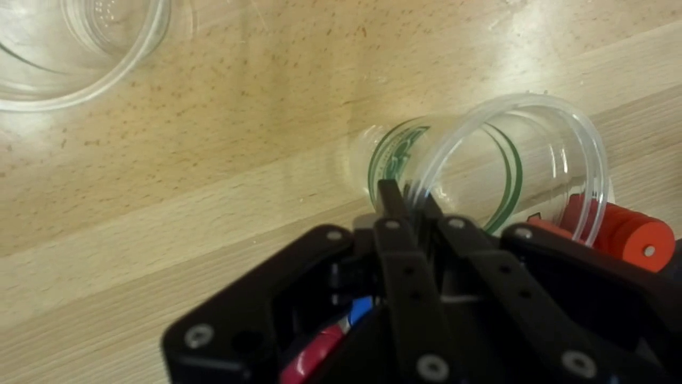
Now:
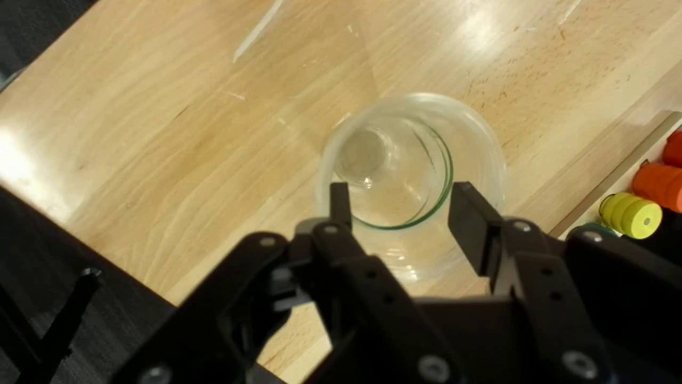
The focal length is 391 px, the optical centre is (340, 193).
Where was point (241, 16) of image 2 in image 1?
out of view
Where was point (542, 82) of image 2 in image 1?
[440, 35]
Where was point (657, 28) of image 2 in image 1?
[611, 36]
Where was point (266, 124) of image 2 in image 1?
out of view
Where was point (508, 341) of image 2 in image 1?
on the gripper
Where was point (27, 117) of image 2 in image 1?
out of view
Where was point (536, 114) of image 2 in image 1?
[421, 73]
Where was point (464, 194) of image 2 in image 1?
on the gripper
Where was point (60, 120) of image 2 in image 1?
out of view
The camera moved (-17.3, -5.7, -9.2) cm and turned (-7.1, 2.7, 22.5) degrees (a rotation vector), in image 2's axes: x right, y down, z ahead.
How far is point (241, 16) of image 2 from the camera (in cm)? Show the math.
In image 1: out of view, so can't triangulate
Depth by eye ≈ 27.2 cm
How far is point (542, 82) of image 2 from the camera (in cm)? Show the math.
In image 1: (440, 35)
Lens distortion: small
Without the rotation = (440, 35) rotated by (7.1, -2.7, -22.5) degrees = (345, -47)
Shift in x = 345 − 542 = -197 px
Pixels from centre = 345 − 340 = 5 px
Depth = (focal length × move right − pixels from centre × move ahead) ÷ shift = (391 × (-17.3) − 5 × (-9.2)) ÷ (-197) = (-6764.3 − (-46)) ÷ (-197) = -6718.3 ÷ (-197) = 34.1 cm
